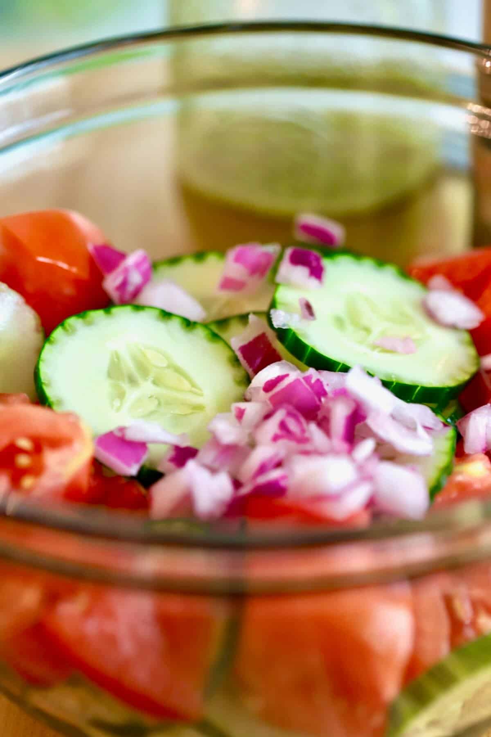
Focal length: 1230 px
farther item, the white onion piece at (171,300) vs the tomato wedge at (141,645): the white onion piece
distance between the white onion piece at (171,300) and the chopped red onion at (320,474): 0.08 meters
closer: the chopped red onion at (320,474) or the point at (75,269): the chopped red onion at (320,474)
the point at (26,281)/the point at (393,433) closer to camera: the point at (393,433)
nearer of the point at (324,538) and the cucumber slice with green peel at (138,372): the point at (324,538)
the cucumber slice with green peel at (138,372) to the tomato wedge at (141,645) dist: 0.07 meters
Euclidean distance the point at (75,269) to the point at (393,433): 0.09 meters
